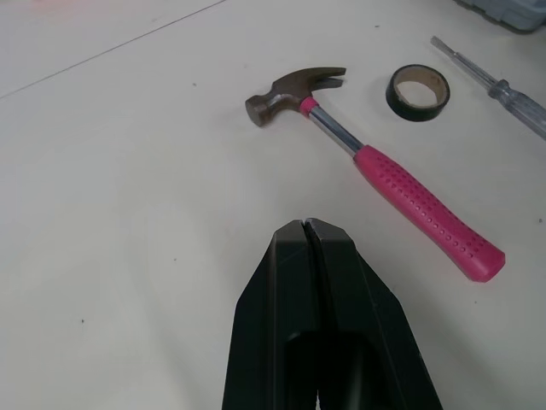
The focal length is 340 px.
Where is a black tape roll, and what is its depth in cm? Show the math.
Location: (415, 73)
Opposite edges: (390, 79), (444, 106)
Apparent size = √((444 − 390)² + (106 − 79)²) = 60 px
Real size ≈ 3.9 cm
Depth = focal length × real size ÷ apparent size = 340 × 3.9 ÷ 60 = 22.1 cm
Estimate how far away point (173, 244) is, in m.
0.190
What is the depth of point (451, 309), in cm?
17.3
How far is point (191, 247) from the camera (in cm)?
18.9
